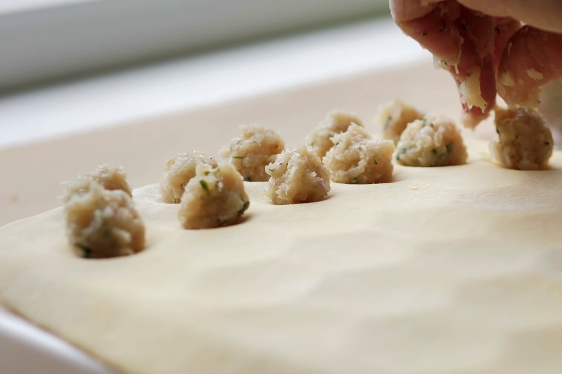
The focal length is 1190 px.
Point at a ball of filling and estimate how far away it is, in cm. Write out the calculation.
Pixel: (103, 222)
Edges: (65, 201), (144, 246)
Span in pixels = √((144 − 65)² + (246 − 201)²) = 91 px
True span ≈ 2.4 cm
Distance from the camera = focal length × true span ÷ span in pixels = 1190 × 2.4 ÷ 91 = 31.4 cm
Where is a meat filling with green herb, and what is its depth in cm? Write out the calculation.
Pixel: (213, 198)
Edges: (182, 225), (240, 174)
Span in pixels = √((240 − 182)² + (225 − 174)²) = 77 px
True span ≈ 2.1 cm
Distance from the camera = focal length × true span ÷ span in pixels = 1190 × 2.1 ÷ 77 = 32.5 cm
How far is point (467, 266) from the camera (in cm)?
30.1
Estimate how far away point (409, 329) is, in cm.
27.4
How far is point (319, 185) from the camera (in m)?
0.348
